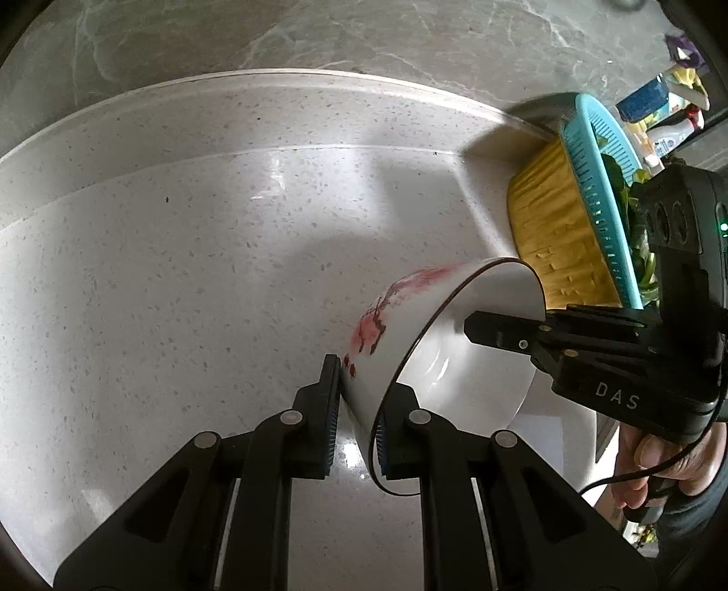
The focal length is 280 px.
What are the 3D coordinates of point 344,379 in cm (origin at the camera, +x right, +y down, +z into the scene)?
(-0.4, 3.4, 10.7)

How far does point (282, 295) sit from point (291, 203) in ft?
0.209

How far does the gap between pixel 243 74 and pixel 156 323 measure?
157 millimetres

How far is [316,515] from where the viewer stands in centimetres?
14.1

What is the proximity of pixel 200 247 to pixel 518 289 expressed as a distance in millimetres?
185

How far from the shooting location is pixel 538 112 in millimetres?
203

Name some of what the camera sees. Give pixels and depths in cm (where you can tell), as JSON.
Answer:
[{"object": "grey marbled wall", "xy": [364, 36]}, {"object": "turquoise slotted colander", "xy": [600, 181]}, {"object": "yellow ribbed basin", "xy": [559, 237], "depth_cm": 20.3}, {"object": "pale speckled countertop", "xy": [181, 272], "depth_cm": 14.6}]

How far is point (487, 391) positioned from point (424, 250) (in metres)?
0.114

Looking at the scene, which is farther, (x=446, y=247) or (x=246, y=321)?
(x=446, y=247)

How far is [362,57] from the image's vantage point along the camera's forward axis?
0.429 ft

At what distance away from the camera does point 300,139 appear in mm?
182

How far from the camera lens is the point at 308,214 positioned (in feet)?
0.598

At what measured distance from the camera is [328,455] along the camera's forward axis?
69 mm

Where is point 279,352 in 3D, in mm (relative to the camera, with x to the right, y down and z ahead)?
(-45, 34, 159)

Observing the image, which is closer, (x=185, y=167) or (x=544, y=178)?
(x=185, y=167)

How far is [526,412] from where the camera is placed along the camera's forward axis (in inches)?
8.88

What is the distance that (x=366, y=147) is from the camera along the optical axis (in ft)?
0.689

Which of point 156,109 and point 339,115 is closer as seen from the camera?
point 156,109
